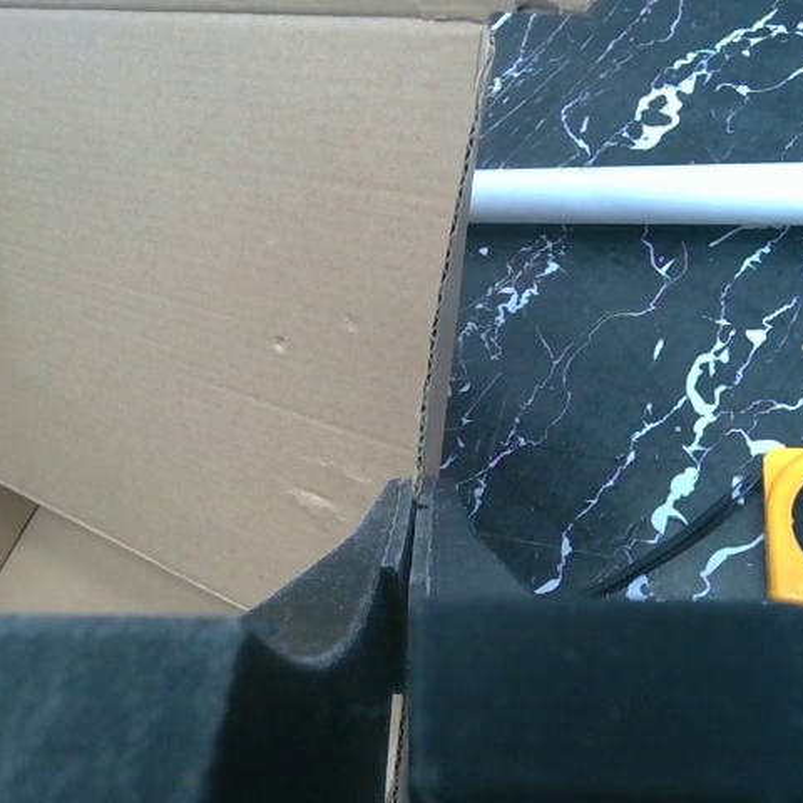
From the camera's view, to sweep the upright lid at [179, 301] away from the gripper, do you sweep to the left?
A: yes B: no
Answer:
A
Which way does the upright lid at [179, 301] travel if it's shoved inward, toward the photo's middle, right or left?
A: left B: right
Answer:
B
